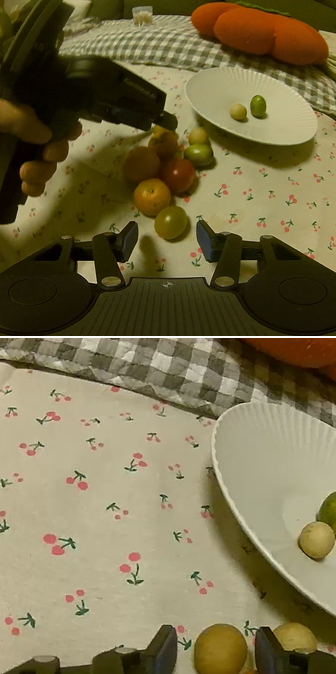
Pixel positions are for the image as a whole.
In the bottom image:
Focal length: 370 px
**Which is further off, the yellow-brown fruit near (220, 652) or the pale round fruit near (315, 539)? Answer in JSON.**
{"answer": "pale round fruit"}

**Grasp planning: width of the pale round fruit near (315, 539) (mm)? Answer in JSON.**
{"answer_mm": 24}

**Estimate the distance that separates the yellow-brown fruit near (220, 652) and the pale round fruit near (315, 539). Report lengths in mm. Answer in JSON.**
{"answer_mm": 113}

